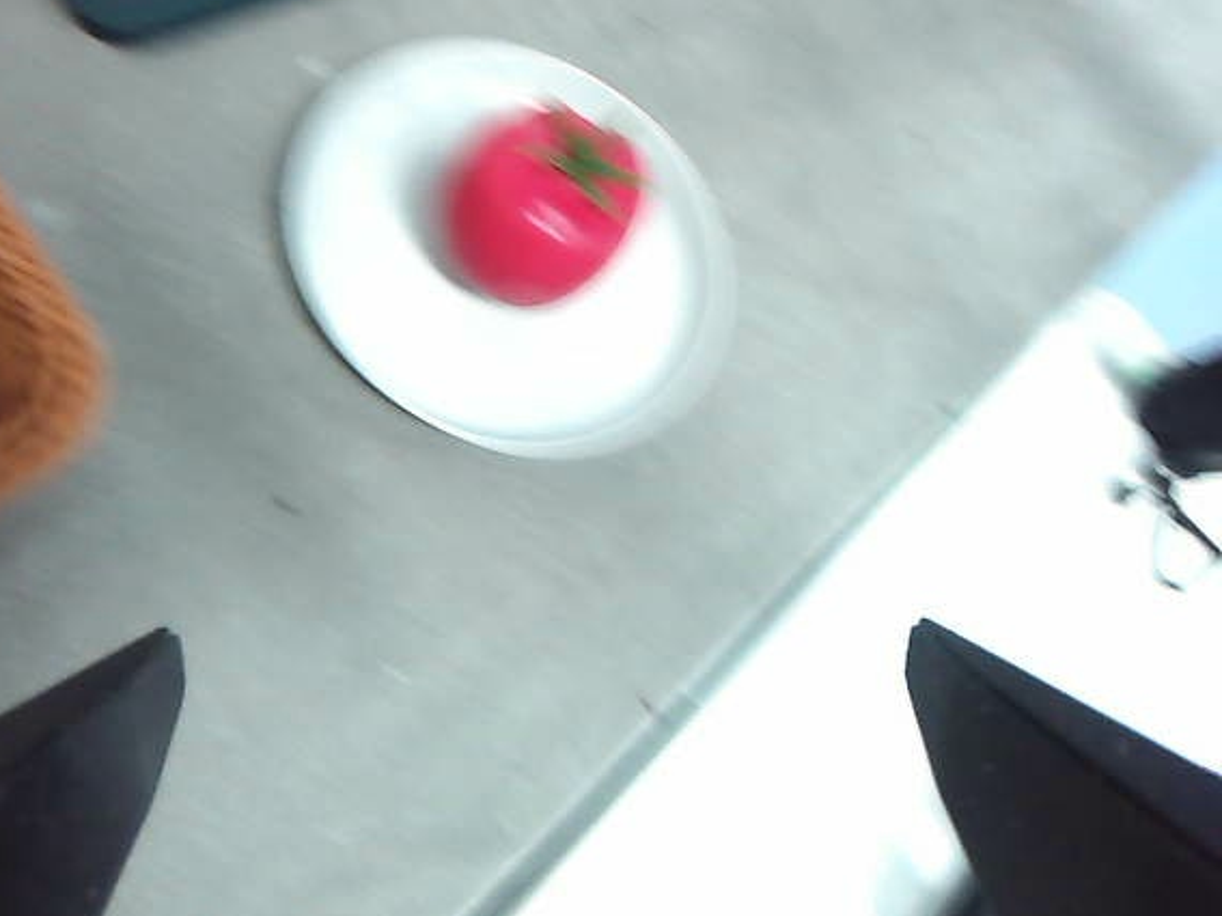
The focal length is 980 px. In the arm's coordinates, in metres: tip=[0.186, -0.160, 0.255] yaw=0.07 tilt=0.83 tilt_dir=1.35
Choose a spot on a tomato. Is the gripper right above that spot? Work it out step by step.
Tomato: at (537, 218)
Spot straight below the gripper: (339, 785)
Gap right in the image: about 0.049 m
Gap up in the image: about 0.195 m
Image right, in the arm's axes = (cos(yaw), sin(yaw)) = (cos(0.07), sin(0.07)) = (0.998, 0.070)
Image up, in the arm's axes = (-sin(yaw), cos(yaw)) = (-0.070, 0.998)
Move = gap right * image right + gap up * image up = 0.049 * (0.998, 0.070) + 0.195 * (-0.070, 0.998) = (0.035, 0.198) m
Target = tip + move = (0.186, -0.160) + (0.035, 0.198) = (0.221, 0.038) m
Length of the move = sqrt(0.035^2 + 0.198^2) = 0.201 m
Lined up (within 0.02 m)? 0.201 >= 0.02, so no
